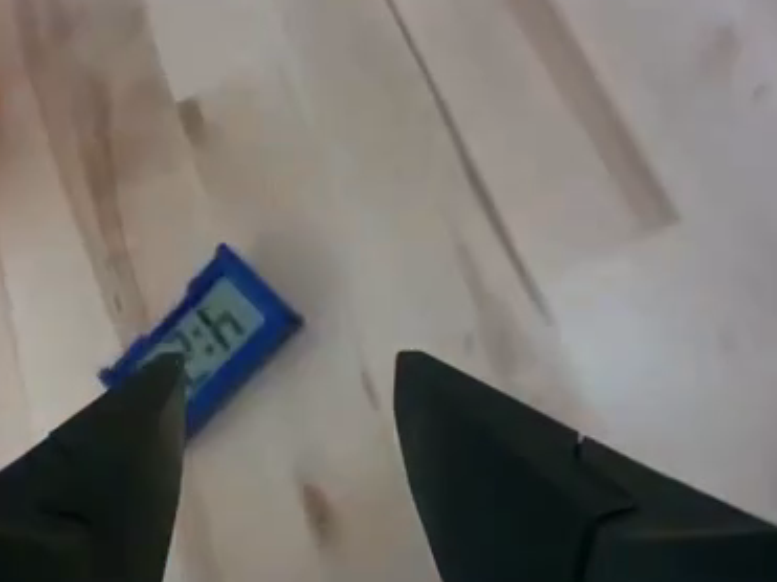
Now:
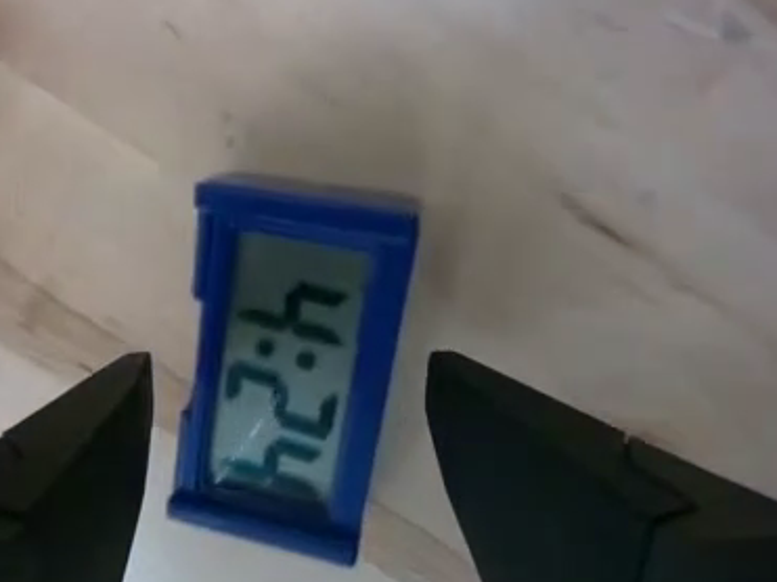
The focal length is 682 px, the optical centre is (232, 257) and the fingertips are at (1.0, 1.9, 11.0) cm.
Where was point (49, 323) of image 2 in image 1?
[118, 266]
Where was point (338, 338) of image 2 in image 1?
[228, 348]
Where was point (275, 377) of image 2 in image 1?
[191, 347]
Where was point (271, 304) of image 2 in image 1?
[212, 314]
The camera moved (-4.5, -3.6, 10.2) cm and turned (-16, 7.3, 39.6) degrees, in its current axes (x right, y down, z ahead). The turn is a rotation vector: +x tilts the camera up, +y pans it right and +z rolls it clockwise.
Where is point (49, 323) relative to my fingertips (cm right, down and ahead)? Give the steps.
Same point in image 1: (118, 266)
Lens distortion: small
With the camera's turn undone = (118, 266) rotated by (16, -7.3, -39.6) degrees = (-2, 190)
Parallax in y = 190 − 323 = -133 px
Pixels from centre = 190 − 257 = -67 px
Depth = (focal length × move down − pixels from centre × move ahead) ÷ parallax = (682 × (-3.6) − (-67) × 10.2) ÷ (-133) = (-2455.2 − (-683.4)) ÷ (-133) = -1771.8 ÷ (-133) = 13.3 cm
Right of the camera = (x − centre x) × depth ÷ focal length = (49 − 232) × 13.3 ÷ 682 = -3.6 cm
Down from the camera = (y − centre y) × depth ÷ focal length = (323 − 257) × 13.3 ÷ 682 = 1.3 cm
From the fingertips = (right, down, depth) − fingertips = (-3.6, 1.3, 13.3) − (1.0, 1.9, 11.0) = (-4.6, -0.6, 2.3) cm
Between the fingers? no
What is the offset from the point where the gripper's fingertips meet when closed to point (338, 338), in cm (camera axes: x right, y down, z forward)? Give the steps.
Same point in image 1: (228, 348)
Lens distortion: small
With the camera's turn undone = (228, 348) rotated by (16, -7.3, -39.6) degrees = (142, 182)
Parallax in x = 142 − 338 = -196 px
Pixels from centre = 142 − 232 = -90 px
Depth = (focal length × move right − pixels from centre × move ahead) ÷ parallax = (682 × (-4.5) − (-90) × 10.2) ÷ (-196) = (-3069 − (-918)) ÷ (-196) = -2151 ÷ (-196) = 11.0 cm
Right of the camera = (x − centre x) × depth ÷ focal length = (338 − 232) × 11.0 ÷ 682 = 1.7 cm
Down from the camera = (y − centre y) × depth ÷ focal length = (338 − 257) × 11.0 ÷ 682 = 1.3 cm
From the fingertips = (right, down, depth) − fingertips = (1.7, 1.3, 11.0) − (1.0, 1.9, 11.0) = (0.7, -0.6, 0.0) cm
Between the fingers? yes
